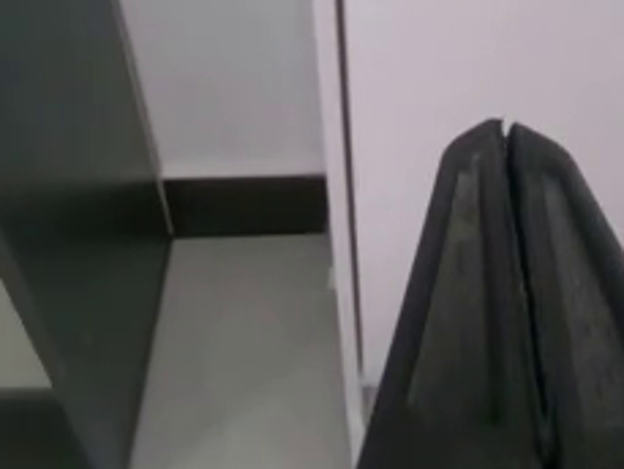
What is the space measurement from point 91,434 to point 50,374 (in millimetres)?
69

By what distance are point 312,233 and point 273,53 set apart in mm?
176

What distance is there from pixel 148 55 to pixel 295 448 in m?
0.295

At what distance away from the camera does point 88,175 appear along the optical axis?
1.856 feet

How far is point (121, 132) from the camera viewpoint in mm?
631

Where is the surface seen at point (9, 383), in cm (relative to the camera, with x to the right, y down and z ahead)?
(-16.5, 8.1, 52.7)

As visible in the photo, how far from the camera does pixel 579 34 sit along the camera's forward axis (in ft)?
1.120

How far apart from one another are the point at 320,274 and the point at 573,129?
38.4cm

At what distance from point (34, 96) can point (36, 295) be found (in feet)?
0.334

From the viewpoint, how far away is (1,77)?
440 millimetres

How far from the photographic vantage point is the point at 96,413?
0.572 metres

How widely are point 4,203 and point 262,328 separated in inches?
11.68

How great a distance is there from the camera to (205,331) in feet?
2.328

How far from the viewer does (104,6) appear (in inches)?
23.52

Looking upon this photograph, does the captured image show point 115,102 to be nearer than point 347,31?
No

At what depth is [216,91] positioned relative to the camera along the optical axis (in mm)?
678

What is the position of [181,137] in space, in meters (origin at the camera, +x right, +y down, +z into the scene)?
(-0.100, -0.075, 0.712)

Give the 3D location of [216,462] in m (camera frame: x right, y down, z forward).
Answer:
(-0.064, 0.154, 0.638)

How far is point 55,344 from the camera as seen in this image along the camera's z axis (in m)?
0.509

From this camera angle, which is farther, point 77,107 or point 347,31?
point 77,107
